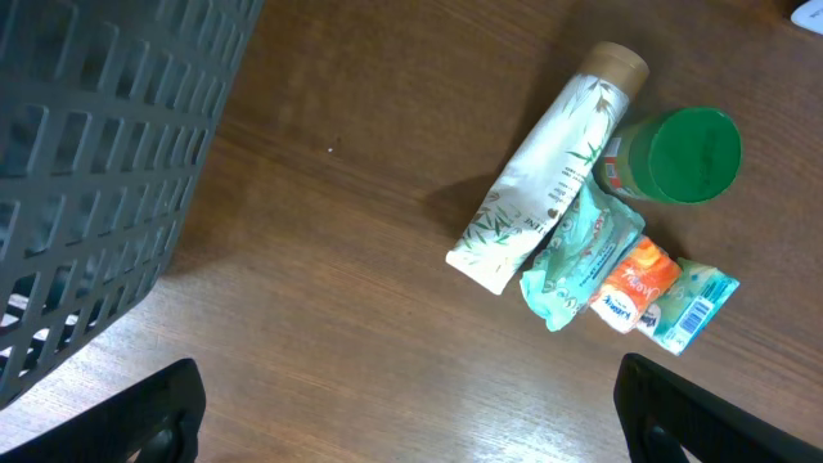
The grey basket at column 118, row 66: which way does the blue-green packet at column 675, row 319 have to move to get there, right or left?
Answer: left
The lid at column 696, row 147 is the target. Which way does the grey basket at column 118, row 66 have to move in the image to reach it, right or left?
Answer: right
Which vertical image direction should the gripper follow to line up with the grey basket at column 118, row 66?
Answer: up
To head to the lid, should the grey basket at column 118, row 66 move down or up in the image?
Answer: down
